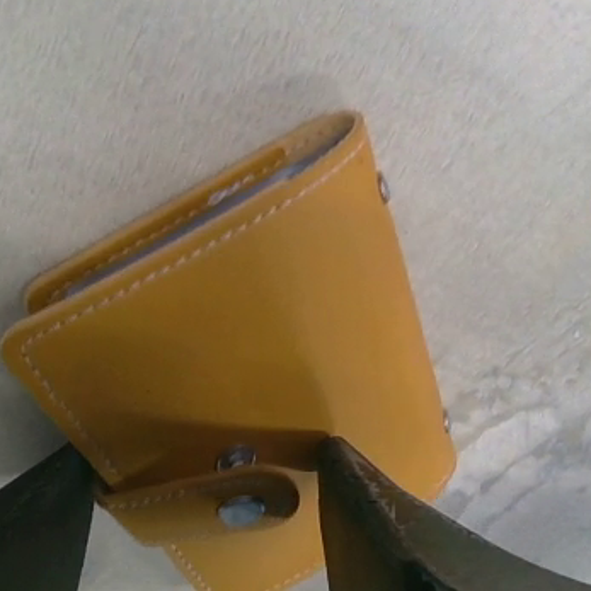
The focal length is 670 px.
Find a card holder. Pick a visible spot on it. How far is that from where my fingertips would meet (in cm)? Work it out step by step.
Where the fingertips would meet: at (203, 453), depth ≈ 14.8 cm
Card holder: at (237, 327), depth ≈ 12.3 cm
Ahead = object depth - fingertip depth = 12.3 - 14.8 = -2.5 cm
Right of the fingertips ≈ 0.8 cm
Down from the fingertips ≈ -2.7 cm
Total distance = √(ahead² + right² + down²) = √((-2.5)² + 0.8² + (-2.7)²) = 3.8 cm
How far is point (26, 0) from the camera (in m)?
0.103
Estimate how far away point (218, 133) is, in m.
0.125
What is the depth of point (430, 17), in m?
0.128
